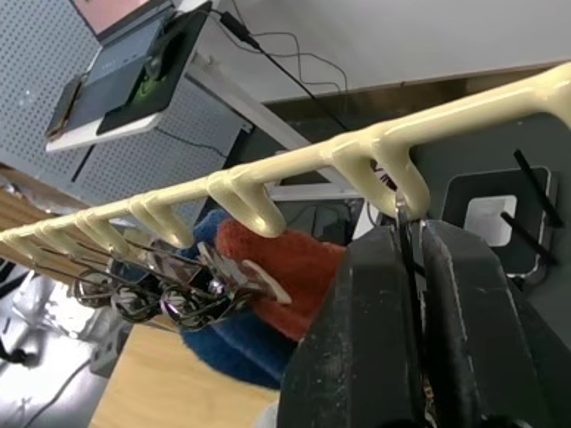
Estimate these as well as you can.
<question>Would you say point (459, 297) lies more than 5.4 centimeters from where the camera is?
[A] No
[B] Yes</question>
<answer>B</answer>
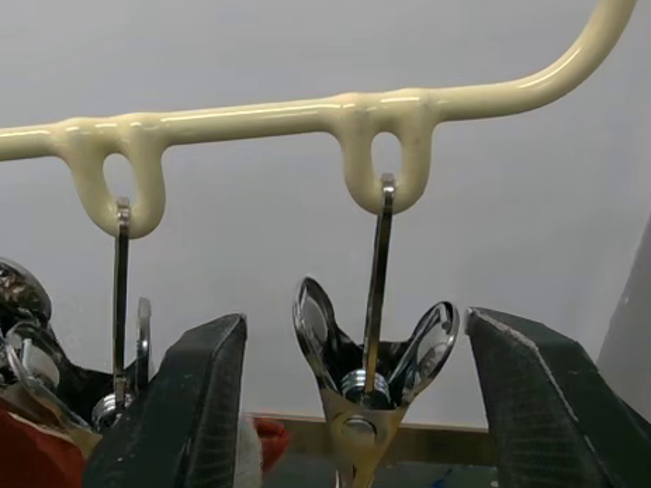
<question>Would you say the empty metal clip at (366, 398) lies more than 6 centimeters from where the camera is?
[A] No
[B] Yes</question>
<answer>B</answer>
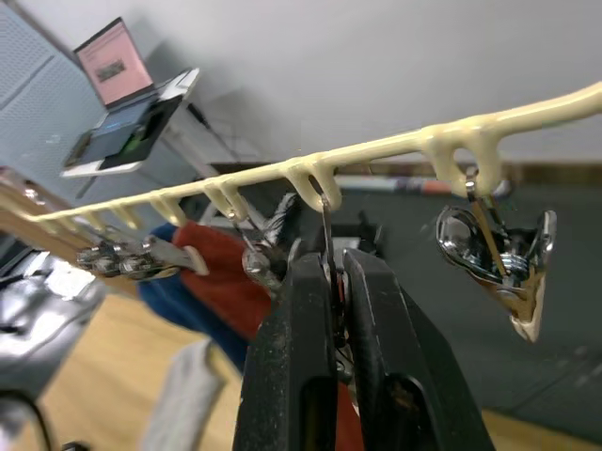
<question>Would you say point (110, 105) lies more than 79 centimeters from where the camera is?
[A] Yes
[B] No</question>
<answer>A</answer>
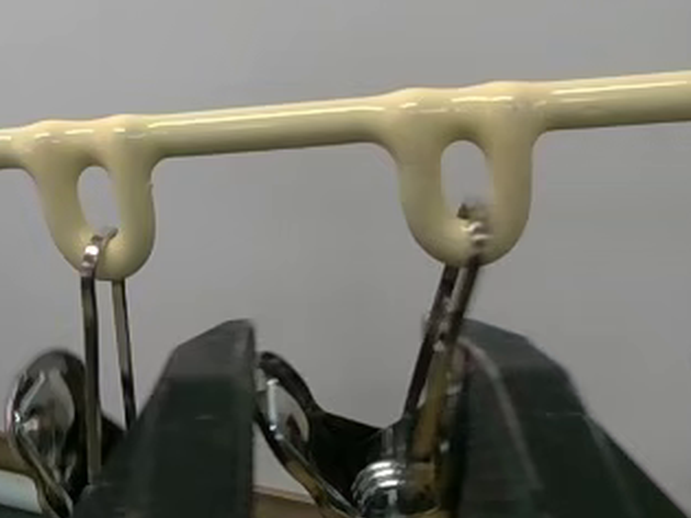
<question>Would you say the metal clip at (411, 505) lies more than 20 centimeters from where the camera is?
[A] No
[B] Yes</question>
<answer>A</answer>
